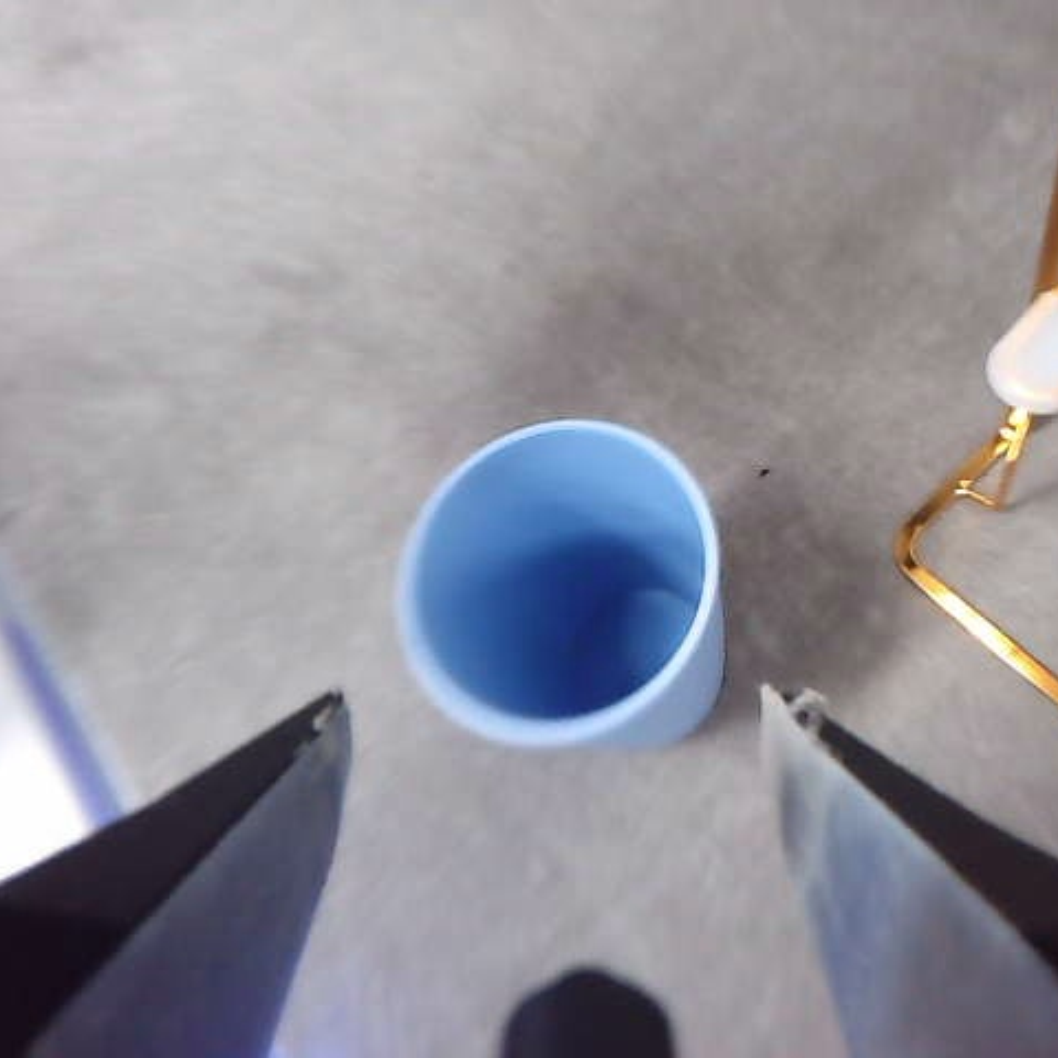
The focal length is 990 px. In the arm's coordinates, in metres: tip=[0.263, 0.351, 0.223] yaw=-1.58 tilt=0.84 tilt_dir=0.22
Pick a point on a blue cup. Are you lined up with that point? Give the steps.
Blue cup: pixel (560, 611)
Spot straight below the gripper: (724, 875)
Gap right in the image: about -0.048 m
Gap up in the image: about 0.082 m
Image right, in the arm's axes = (cos(yaw), sin(yaw)) = (cos(-1.58), sin(-1.58)) = (-0.009, -1.000)
Image up, in the arm's axes = (-sin(yaw), cos(yaw)) = (1.000, -0.009)
Move = gap right * image right + gap up * image up = -0.048 * (-0.009, -1.000) + 0.082 * (1.000, -0.009) = (0.082, 0.047) m
Target = tip + move = (0.263, 0.351) + (0.082, 0.047) = (0.345, 0.398) m
Distance to move = sqrt(0.082^2 + 0.047^2) = 0.095 m
Lined up (within 0.02 m)? 0.095 >= 0.02, so no
